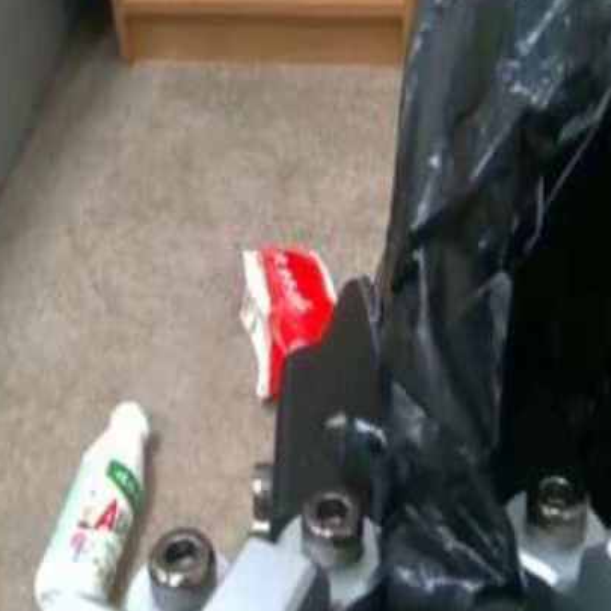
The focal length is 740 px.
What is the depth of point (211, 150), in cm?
84.1
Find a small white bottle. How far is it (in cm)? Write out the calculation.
Location: (103, 501)
Edge pixels: (64, 498), (133, 521)
Span in the image = sqrt((133 - 64)**2 + (521 - 498)**2) = 73 px
Actual span ~ 4.9 cm
Distance from the camera = focal length * actual span / span in the image = 740 * 4.9 / 73 = 49.7 cm
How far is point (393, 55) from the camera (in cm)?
92.0
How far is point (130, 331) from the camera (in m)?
0.679
